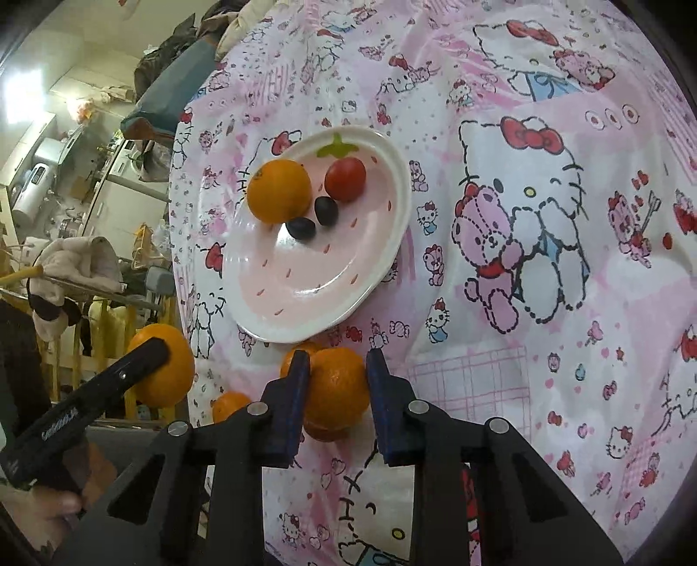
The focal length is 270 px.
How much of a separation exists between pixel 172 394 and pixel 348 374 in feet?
0.427

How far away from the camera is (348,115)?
0.229 m

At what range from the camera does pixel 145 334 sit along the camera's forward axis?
0.157 meters

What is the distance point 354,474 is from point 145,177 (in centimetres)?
95.5

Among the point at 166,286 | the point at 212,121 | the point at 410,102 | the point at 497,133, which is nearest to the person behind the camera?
the point at 497,133

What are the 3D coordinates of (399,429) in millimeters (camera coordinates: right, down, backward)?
(18, 42, -71)

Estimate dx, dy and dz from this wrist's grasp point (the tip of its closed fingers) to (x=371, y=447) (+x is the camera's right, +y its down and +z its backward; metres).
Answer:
(0.021, 0.069, -0.027)

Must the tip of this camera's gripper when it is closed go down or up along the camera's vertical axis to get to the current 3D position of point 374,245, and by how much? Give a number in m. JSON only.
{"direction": "up", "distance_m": 0.068}

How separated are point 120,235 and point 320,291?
2522mm

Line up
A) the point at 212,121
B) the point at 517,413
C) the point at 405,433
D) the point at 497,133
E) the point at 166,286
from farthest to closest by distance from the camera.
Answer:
the point at 166,286 → the point at 212,121 → the point at 497,133 → the point at 517,413 → the point at 405,433

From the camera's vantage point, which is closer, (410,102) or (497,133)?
(497,133)

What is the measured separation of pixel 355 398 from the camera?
0.113 metres

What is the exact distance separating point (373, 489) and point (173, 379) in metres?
0.152

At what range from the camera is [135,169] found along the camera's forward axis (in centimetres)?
185.0

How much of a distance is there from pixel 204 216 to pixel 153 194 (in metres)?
2.545

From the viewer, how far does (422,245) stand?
16.8 cm

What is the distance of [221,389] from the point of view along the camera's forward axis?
0.252 meters

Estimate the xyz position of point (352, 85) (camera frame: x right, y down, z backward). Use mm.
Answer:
(16, -221, -229)

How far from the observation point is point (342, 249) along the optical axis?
0.692 feet

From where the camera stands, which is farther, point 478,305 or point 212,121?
point 212,121

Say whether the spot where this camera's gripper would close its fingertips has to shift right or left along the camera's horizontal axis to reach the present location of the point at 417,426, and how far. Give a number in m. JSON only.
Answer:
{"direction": "right", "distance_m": 0.023}

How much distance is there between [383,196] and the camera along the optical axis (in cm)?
19.3

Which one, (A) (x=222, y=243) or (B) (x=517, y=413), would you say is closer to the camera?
(B) (x=517, y=413)

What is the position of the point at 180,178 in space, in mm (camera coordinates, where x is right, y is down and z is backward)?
(-281, -198, -390)

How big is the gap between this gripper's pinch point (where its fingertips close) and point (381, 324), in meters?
0.054

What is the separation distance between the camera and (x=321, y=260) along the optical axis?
0.221 m

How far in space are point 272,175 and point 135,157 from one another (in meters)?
2.796
